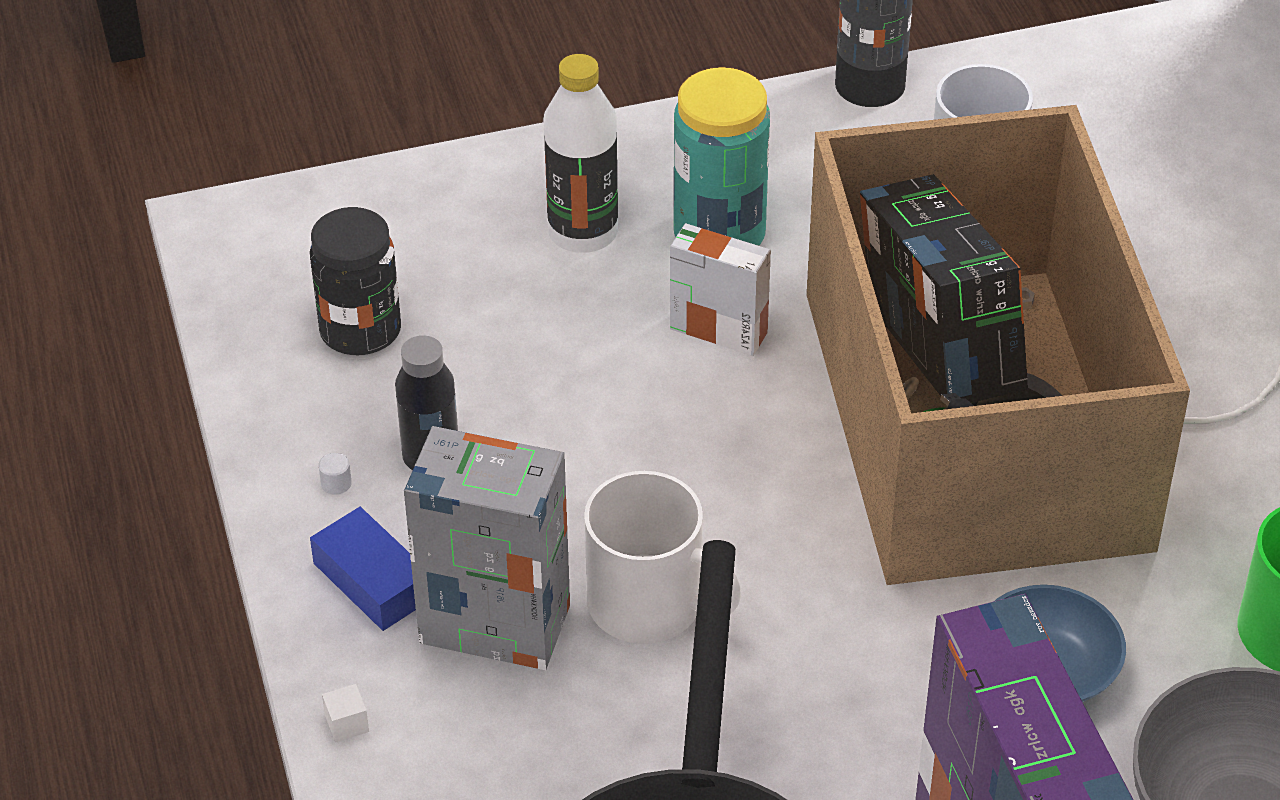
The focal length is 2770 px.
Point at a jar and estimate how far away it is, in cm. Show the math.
Pixel: (722, 154)
Endpoints: (720, 233), (722, 68)
Size in pixels = √((722 - 720)² + (233 - 68)²) = 165 px
True size ≈ 13.0 cm
Distance from the camera = focal length × true size / size in pixels = 2770 × 13.0 / 165 = 218.2 cm
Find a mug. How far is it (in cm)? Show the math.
Pixel: (650, 582)
Endpoints: (643, 471), (643, 643)
Size in pixels = 643 - 471 = 172 px
True size ≈ 12.1 cm
Distance from the camera = focal length × true size / size in pixels = 2770 × 12.1 / 172 = 194.9 cm
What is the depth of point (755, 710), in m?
1.911
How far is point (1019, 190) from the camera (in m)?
2.131
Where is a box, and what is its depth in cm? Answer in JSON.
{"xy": [945, 289], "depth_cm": 192.2}
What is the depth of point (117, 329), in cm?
346.9
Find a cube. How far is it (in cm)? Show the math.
Pixel: (345, 713)
Endpoints: (338, 689), (353, 736)
Size in pixels = √((353 - 338)² + (736 - 689)²) = 49 px
True size ≈ 3.4 cm
Distance from the camera = focal length × true size / size in pixels = 2770 × 3.4 / 49 = 192.2 cm
